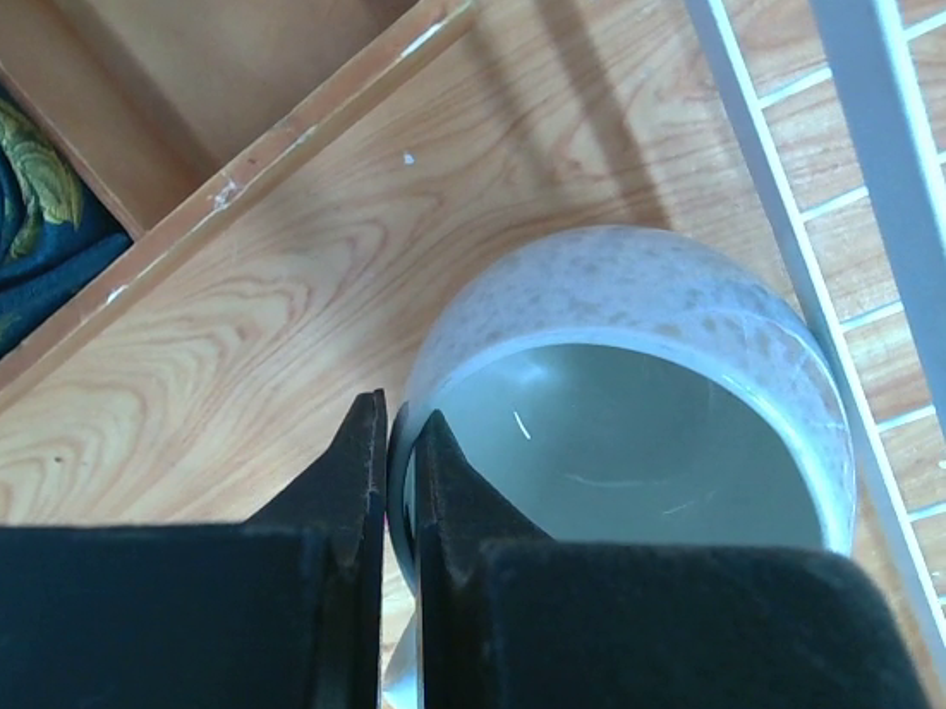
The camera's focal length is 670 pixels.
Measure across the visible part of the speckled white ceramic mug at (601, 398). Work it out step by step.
True size ≈ 7.9 cm
Edge pixels: (406, 411), (832, 383)
Apparent size = √((832 − 406)² + (411 − 383)²) = 427 px
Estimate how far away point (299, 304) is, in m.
0.20
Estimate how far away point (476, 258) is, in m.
0.19
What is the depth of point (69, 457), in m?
0.23
